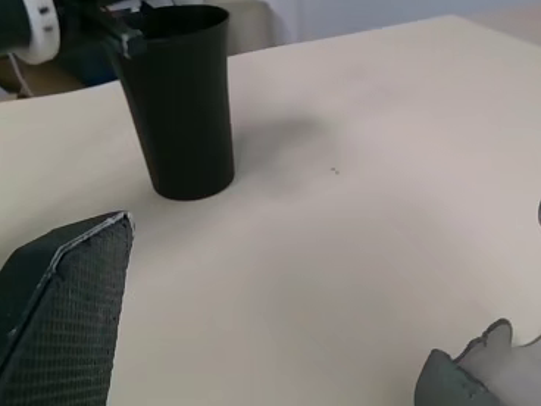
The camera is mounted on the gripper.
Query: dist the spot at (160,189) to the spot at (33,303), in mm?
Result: Approx. 329 millimetres
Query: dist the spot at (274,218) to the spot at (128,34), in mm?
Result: Approx. 138 millimetres
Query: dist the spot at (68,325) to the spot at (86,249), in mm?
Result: Approx. 13 millimetres
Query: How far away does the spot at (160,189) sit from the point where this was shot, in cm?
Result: Approx. 39.2 centimetres
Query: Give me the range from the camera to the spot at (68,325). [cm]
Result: Approx. 7.3 centimetres
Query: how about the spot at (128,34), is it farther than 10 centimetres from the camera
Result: Yes
